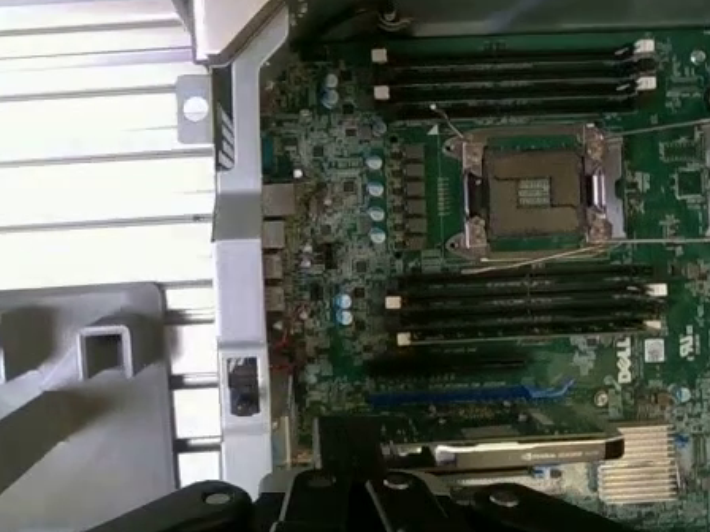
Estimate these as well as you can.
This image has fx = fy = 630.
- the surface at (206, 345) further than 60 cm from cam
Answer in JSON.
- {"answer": false}
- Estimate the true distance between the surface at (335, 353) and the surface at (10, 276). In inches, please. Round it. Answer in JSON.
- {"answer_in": 8}
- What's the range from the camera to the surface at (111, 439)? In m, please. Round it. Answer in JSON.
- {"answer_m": 0.37}
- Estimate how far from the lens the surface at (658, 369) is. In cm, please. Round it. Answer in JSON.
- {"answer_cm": 38}
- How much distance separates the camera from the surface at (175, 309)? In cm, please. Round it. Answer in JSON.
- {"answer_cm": 37}
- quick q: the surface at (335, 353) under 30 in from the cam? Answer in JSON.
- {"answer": true}
